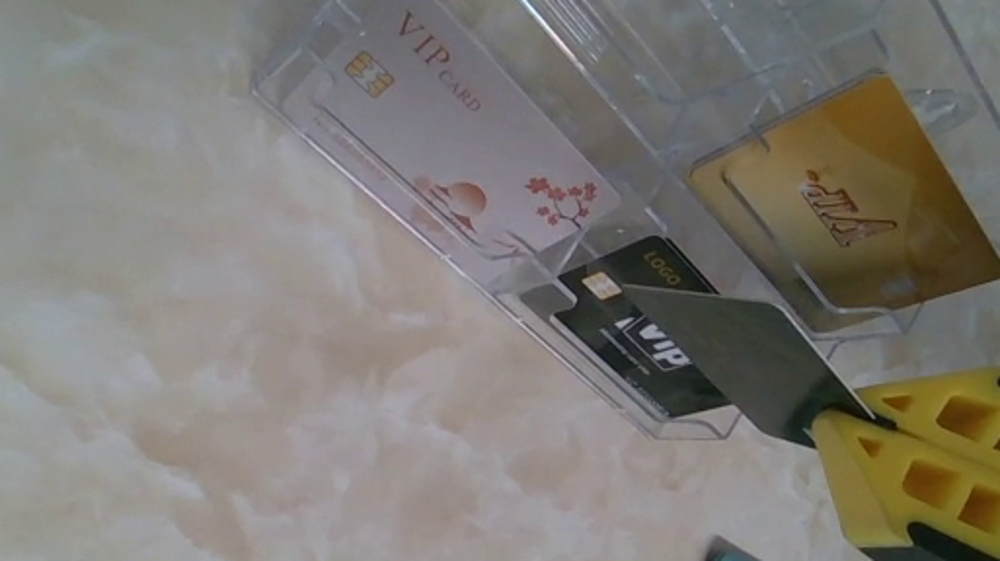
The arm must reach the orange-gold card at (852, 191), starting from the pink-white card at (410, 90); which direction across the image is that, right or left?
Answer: right
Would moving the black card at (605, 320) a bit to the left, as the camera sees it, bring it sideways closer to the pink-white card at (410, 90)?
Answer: yes
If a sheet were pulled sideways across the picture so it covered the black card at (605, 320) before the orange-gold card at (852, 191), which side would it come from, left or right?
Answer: left
